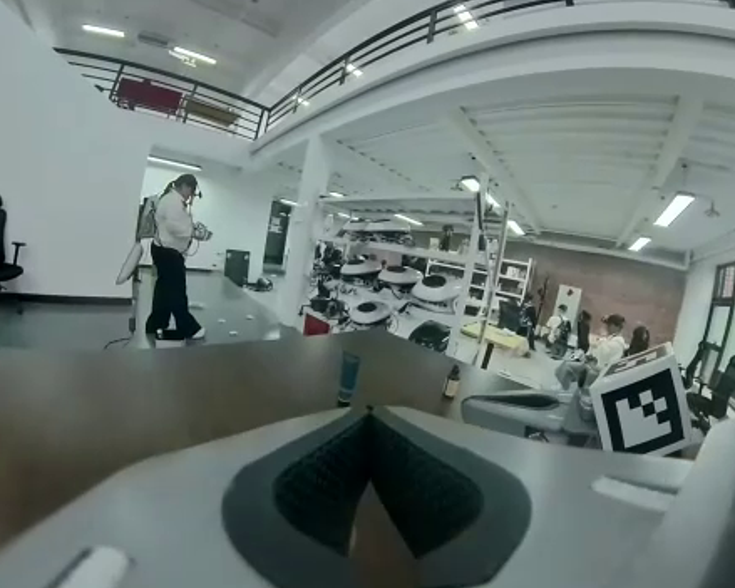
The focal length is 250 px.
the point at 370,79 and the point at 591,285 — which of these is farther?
the point at 591,285

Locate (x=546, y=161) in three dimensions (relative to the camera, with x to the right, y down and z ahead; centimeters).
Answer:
(217.2, -159.7, 247.7)

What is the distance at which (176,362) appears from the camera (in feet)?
1.499

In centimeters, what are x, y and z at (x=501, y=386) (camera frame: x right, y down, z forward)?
(38.1, 26.5, 65.3)

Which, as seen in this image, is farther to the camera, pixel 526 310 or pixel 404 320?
pixel 526 310

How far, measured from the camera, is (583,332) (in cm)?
286.7

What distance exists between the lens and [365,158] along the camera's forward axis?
371.1 cm

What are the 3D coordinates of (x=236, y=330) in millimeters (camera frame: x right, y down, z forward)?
(-1423, 407, 2580)

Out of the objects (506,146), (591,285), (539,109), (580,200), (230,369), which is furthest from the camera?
(591,285)

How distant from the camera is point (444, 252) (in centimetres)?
163.0

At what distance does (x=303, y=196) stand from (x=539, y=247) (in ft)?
15.292

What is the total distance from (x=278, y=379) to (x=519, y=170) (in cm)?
379.9

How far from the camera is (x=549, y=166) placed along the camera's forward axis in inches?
101.08

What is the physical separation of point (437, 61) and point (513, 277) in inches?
173.37

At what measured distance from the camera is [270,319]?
3.235 meters

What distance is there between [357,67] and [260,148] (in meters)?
2.259

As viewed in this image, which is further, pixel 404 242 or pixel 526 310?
pixel 526 310

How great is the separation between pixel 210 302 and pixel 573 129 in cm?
479.0

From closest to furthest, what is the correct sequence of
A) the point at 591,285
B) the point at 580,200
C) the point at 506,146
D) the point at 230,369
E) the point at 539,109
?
the point at 230,369
the point at 539,109
the point at 506,146
the point at 580,200
the point at 591,285

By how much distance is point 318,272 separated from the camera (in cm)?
262.9

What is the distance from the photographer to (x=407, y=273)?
211.1cm

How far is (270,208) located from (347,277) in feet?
13.560

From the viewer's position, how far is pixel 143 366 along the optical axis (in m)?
0.403
